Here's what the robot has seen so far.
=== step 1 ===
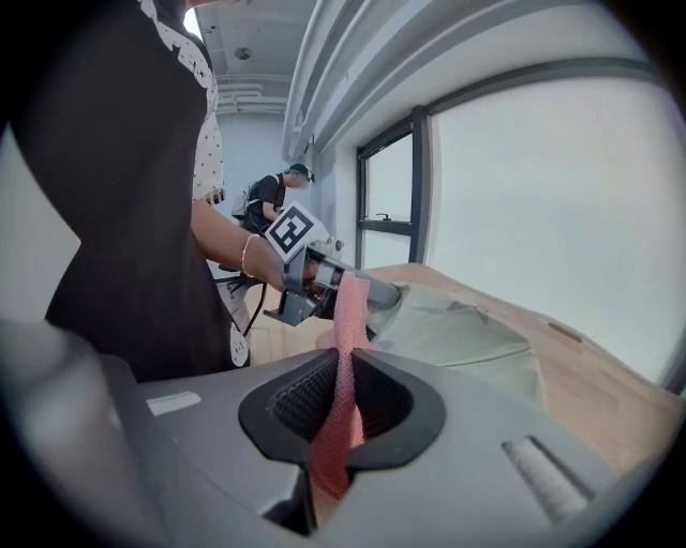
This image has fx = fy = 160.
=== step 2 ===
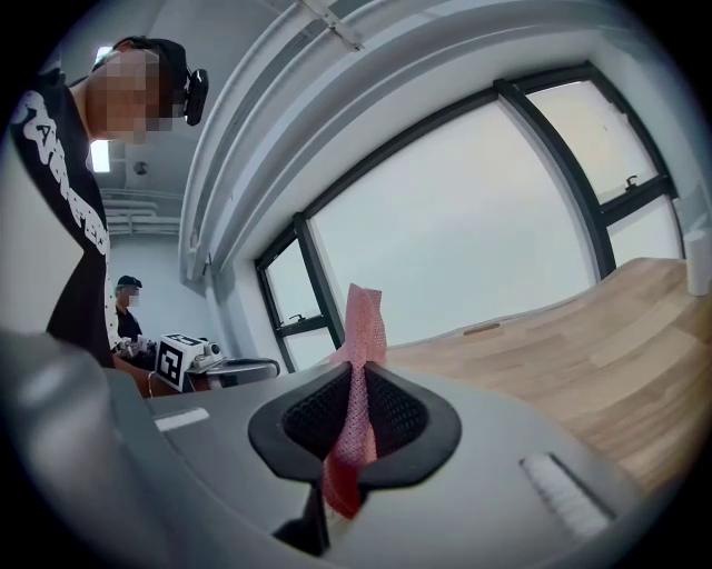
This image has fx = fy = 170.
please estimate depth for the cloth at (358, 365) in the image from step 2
I'd estimate 98 millimeters.
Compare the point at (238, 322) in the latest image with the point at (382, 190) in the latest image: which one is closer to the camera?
The point at (382, 190) in the latest image is closer.
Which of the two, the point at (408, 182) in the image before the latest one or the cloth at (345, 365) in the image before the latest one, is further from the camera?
The point at (408, 182) in the image before the latest one is the farther one.
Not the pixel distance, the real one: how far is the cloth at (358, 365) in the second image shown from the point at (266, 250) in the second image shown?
Straight line: 1894 millimeters.
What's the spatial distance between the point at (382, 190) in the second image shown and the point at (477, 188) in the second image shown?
Close to 558 millimeters.
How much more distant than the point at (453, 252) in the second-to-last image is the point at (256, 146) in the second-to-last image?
Around 1021 millimeters, I think.
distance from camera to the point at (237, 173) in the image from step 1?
Close to 1987 millimeters.
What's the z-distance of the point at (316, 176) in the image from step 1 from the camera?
It's about 2156 millimeters away.
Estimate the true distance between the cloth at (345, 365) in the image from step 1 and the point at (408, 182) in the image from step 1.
Best guess: 1390 millimeters.
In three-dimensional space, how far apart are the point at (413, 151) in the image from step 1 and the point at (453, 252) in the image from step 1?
Looks like 763 millimeters.
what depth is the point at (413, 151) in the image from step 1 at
About 952 millimeters from the camera.
